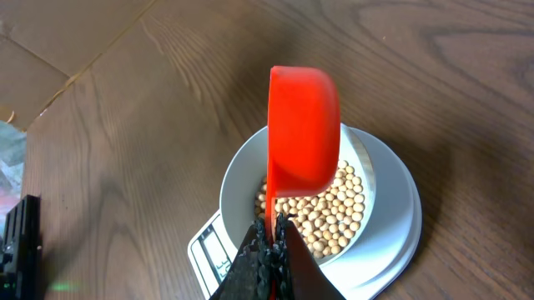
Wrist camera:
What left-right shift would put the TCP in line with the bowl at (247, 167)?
1.6 cm to the left

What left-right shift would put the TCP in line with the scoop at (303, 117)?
1.5 cm to the right

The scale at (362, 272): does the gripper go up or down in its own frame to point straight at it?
down

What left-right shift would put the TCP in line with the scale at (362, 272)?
7.0 cm to the right

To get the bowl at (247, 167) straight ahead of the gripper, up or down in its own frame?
down

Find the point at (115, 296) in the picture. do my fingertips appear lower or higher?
higher

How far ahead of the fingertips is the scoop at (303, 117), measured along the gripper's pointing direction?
2.6 cm

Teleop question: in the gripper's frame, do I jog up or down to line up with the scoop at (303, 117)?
up

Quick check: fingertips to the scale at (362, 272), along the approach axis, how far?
6.7 cm

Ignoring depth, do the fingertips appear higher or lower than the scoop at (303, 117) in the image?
lower

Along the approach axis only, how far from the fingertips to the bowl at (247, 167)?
13.8 cm

